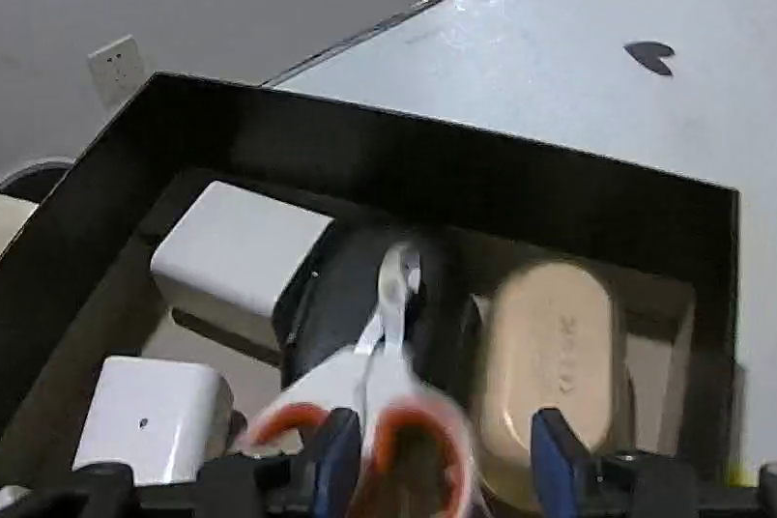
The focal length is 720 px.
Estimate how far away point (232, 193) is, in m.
0.245
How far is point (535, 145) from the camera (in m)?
0.208
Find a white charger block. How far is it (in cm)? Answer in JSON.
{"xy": [223, 266], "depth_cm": 22.4}
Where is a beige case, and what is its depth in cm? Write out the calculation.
Pixel: (551, 331)
Edge pixels: (479, 375), (619, 395)
Apparent size = sqrt((619 - 479)**2 + (395 - 375)**2) = 141 px
True size ~ 3.8 cm
Distance from the camera = focal length * true size / apparent size = 720 * 3.8 / 141 = 19.4 cm
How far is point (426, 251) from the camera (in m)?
0.225
